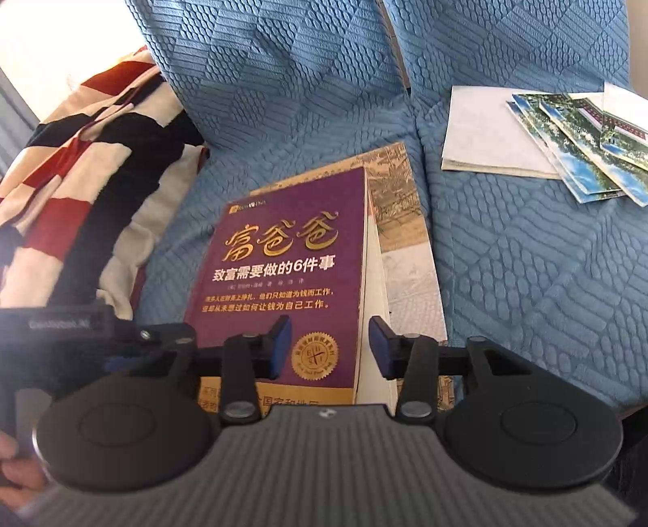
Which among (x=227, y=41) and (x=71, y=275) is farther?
(x=227, y=41)

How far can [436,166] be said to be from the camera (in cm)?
26.8

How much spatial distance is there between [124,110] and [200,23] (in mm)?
189

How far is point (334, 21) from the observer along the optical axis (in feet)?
0.965

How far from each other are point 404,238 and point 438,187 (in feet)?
0.231

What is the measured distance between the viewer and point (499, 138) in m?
0.243

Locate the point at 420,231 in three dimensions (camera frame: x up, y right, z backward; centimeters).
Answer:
(1.9, 6.9, -22.2)

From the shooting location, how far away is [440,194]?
24.8cm

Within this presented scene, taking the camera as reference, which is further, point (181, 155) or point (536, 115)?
point (181, 155)

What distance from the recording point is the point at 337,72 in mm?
354

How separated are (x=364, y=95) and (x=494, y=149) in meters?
0.201

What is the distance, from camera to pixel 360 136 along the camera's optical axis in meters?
0.341

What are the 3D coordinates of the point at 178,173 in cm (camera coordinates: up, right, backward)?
(12.8, -23.6, -41.5)

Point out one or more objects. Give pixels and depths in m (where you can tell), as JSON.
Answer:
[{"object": "white sheet", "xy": [486, 133], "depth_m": 0.253}, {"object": "striped blanket", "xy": [93, 161], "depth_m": 0.308}, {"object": "blue sofa cover", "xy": [526, 251], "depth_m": 0.186}, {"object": "purple book", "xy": [292, 279]}, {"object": "larger pale book", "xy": [405, 226], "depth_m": 0.230}]

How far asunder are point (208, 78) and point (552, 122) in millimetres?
464

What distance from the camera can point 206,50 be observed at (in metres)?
0.341

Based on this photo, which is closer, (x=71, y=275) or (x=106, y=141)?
(x=71, y=275)

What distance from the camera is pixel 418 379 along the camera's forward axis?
68 mm
